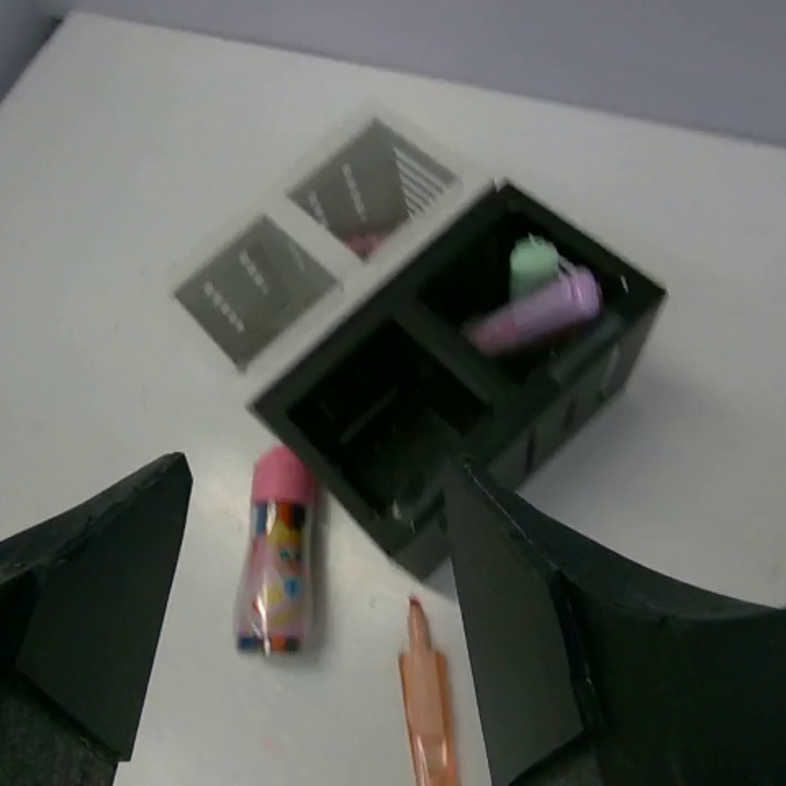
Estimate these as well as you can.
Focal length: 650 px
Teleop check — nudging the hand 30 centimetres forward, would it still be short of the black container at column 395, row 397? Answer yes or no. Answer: no
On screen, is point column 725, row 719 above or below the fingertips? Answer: below
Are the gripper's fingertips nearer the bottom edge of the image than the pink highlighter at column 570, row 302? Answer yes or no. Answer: yes
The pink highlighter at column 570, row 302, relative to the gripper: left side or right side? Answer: right
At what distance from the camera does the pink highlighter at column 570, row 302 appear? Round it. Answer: approximately 31 centimetres
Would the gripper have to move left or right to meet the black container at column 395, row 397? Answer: right
